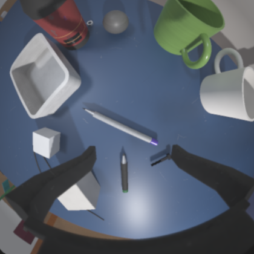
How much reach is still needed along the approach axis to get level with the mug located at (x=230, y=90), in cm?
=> 1.2 centimetres
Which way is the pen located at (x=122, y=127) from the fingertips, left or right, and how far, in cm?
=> Left by 1.1 centimetres
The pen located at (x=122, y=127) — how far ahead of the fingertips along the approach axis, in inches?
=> 2.8 inches
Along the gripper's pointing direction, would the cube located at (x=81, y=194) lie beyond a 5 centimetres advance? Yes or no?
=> No
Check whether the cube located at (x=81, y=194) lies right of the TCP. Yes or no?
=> No
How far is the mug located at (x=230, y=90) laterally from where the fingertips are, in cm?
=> Right by 12.5 centimetres
